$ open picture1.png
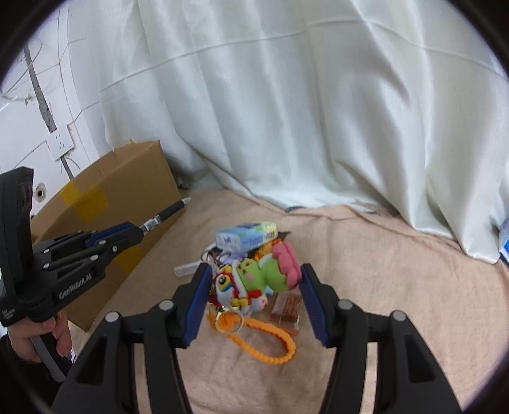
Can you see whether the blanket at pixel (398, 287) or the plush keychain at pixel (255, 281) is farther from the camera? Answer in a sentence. The blanket sits farther back.
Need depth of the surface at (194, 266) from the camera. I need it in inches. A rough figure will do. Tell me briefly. About 10 in from the camera.
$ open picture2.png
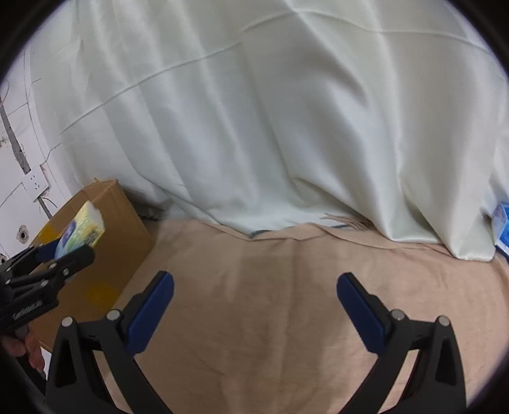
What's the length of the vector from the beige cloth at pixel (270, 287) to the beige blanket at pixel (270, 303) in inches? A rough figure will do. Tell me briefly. About 1 in, straight-line.
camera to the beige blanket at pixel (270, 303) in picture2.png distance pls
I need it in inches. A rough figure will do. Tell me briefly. 9 in.
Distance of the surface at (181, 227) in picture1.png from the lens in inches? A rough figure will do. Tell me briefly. 14 in, roughly.
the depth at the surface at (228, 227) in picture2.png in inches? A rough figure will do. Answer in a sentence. It's 14 in away.
